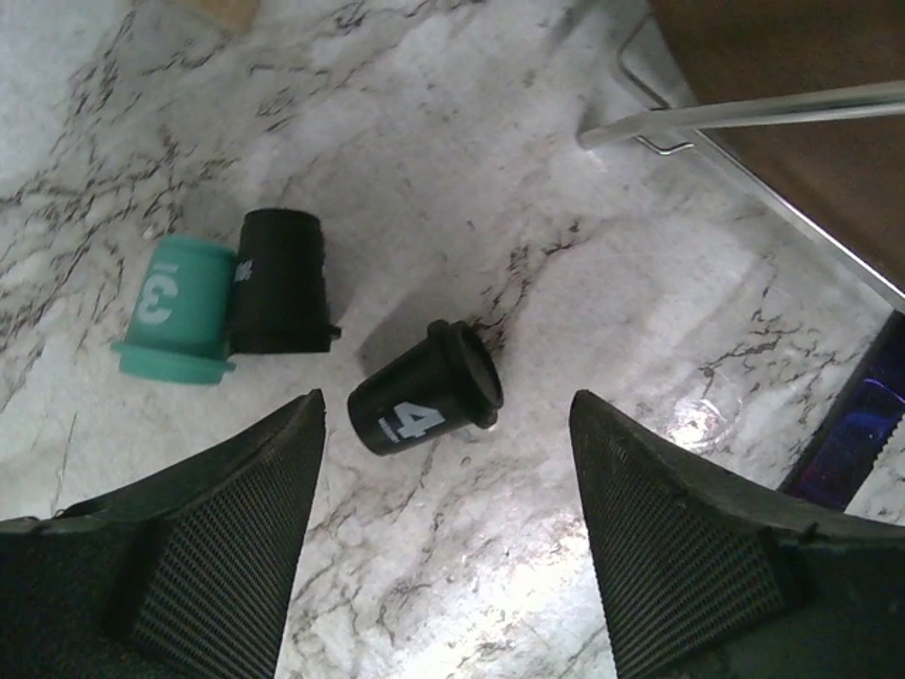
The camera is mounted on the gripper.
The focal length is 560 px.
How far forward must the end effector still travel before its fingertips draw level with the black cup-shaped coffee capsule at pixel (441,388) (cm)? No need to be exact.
Approx. 1 cm
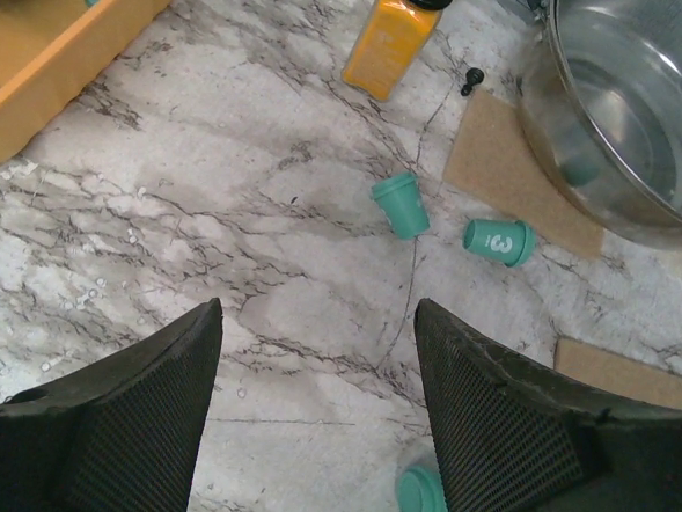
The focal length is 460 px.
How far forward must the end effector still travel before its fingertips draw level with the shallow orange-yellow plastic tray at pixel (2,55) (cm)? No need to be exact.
Approx. 21 cm
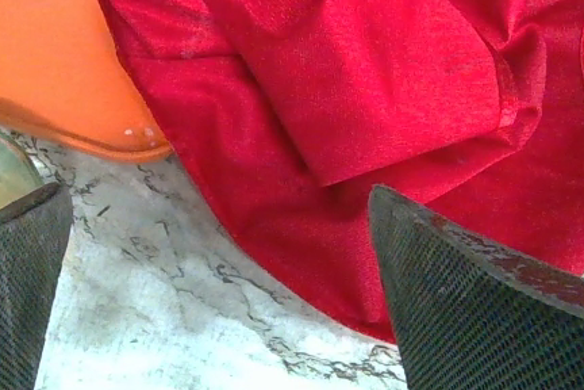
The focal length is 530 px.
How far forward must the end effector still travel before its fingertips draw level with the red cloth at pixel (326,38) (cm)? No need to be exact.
Approx. 8 cm
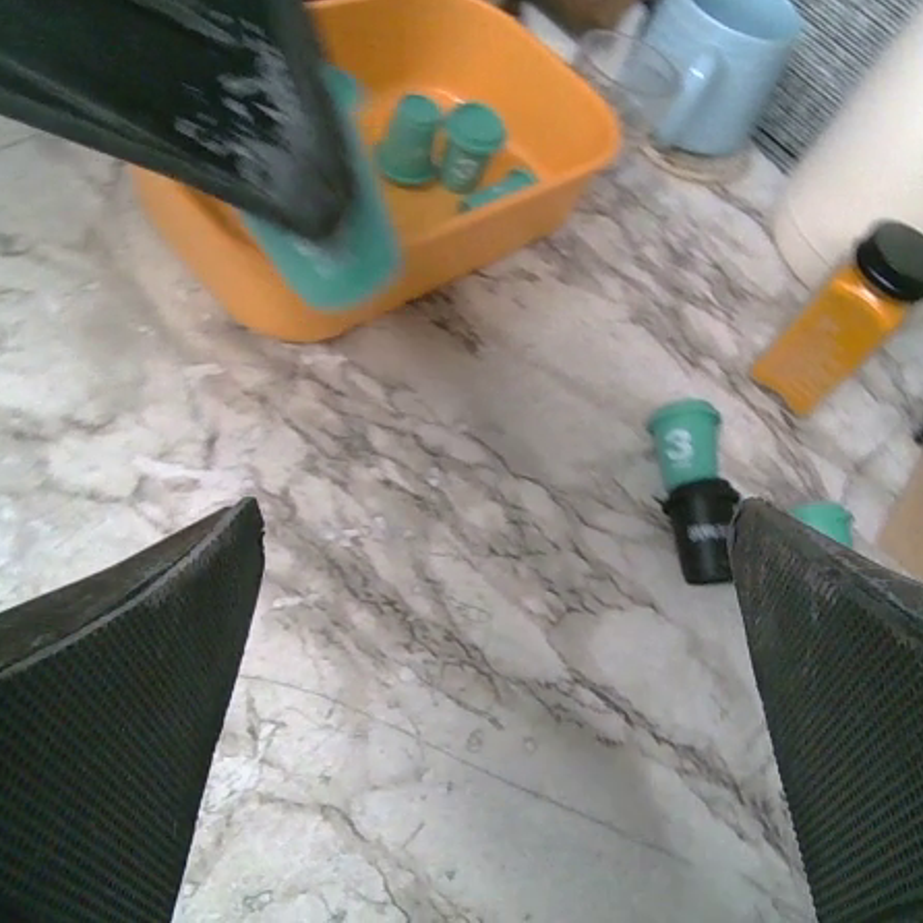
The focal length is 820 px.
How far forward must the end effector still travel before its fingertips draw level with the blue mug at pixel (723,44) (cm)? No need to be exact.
Approx. 41 cm
